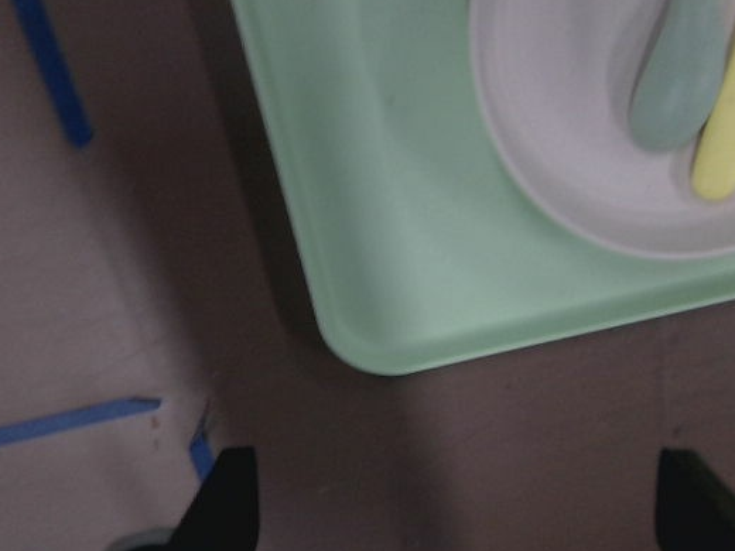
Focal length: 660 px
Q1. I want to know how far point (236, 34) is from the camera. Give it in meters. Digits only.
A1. 0.256

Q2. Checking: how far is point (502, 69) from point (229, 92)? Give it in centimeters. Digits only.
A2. 11.2

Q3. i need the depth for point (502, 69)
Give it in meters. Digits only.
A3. 0.270

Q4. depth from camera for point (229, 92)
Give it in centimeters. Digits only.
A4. 26.4

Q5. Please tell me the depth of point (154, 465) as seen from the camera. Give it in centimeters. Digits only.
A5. 32.9

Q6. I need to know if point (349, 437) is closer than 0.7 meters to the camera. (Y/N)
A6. Y

